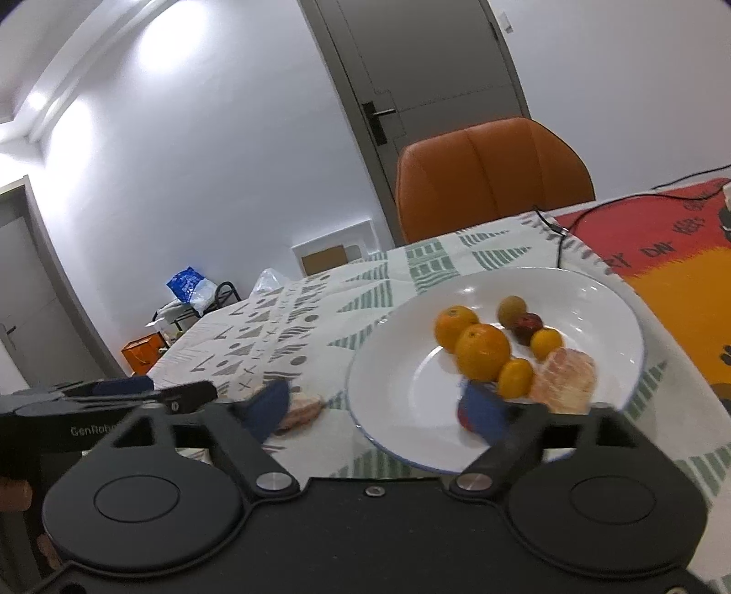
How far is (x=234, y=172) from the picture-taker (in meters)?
1.626

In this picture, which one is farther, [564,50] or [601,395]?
[564,50]

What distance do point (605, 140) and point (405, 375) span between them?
1128mm

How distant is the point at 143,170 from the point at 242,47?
0.946 meters

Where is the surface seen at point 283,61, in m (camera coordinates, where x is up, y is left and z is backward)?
(1.197, 0.460, -1.346)

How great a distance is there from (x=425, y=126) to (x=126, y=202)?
6.186 feet

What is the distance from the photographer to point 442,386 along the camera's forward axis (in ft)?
0.786

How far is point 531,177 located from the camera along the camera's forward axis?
69.8 cm

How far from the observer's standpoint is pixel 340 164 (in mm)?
1587

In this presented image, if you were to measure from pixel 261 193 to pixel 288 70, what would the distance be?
2.215ft

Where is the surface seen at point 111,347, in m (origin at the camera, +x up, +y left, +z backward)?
(-0.365, 2.127, -2.124)

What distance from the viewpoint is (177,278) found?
1749 mm

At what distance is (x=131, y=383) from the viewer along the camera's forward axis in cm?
21.4

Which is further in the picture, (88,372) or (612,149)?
(88,372)

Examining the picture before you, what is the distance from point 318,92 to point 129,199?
1392 millimetres

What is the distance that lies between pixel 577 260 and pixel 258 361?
0.361 m

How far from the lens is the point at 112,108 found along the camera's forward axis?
1.412 m

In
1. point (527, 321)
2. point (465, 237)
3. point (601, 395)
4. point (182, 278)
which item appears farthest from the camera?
point (182, 278)

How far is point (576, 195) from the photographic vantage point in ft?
2.123

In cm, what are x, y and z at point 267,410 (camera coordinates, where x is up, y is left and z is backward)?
(-3.8, 3.8, -11.1)

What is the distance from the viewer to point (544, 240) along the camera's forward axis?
15.29 inches

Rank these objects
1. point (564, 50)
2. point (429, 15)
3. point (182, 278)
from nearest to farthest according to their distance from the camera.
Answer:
point (564, 50) → point (429, 15) → point (182, 278)
